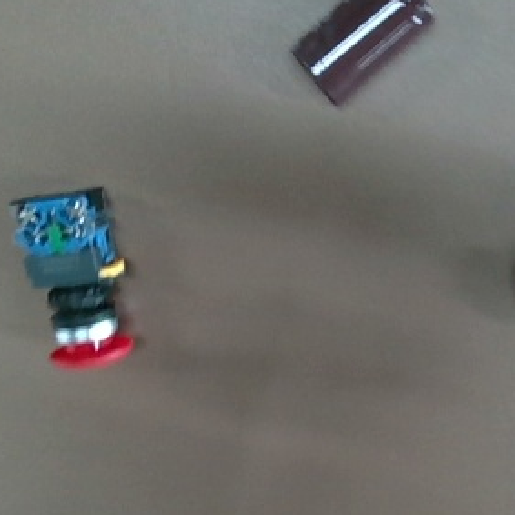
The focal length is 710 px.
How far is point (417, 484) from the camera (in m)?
0.370
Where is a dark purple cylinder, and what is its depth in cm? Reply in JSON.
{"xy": [375, 24], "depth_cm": 27.1}
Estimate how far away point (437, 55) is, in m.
0.293
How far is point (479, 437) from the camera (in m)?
0.358
